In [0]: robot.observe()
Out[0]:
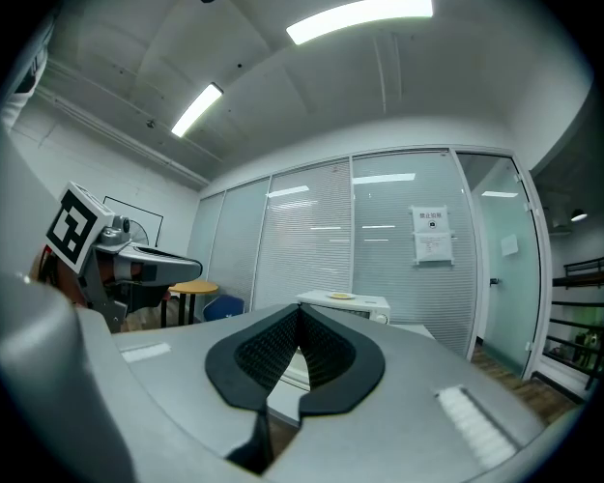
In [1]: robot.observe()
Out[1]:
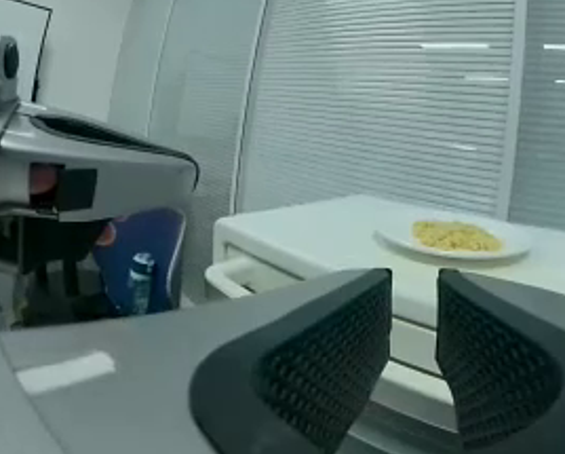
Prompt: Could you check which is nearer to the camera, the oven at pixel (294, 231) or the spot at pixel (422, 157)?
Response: The oven at pixel (294, 231)

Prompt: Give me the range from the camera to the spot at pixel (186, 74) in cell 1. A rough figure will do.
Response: 6 ft

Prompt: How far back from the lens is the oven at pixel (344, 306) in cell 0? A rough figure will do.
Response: 2 ft

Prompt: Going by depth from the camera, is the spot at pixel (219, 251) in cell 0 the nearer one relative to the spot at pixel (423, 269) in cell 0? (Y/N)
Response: N

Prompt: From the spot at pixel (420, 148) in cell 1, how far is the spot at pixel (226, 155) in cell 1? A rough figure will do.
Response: 3 ft

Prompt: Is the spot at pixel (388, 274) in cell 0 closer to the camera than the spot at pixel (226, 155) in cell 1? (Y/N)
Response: Y

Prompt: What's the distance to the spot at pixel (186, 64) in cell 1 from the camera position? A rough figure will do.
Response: 6 ft

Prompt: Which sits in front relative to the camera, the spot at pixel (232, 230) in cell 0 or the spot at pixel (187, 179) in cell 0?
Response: The spot at pixel (232, 230) in cell 0

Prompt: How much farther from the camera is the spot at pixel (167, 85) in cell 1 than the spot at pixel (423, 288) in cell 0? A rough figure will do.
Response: 3 ft

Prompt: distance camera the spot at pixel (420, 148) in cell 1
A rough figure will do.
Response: 3 ft

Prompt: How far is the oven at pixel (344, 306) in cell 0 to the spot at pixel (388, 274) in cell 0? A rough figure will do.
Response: 2 ft

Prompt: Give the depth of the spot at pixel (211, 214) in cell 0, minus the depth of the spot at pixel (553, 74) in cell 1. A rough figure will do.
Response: 6 ft

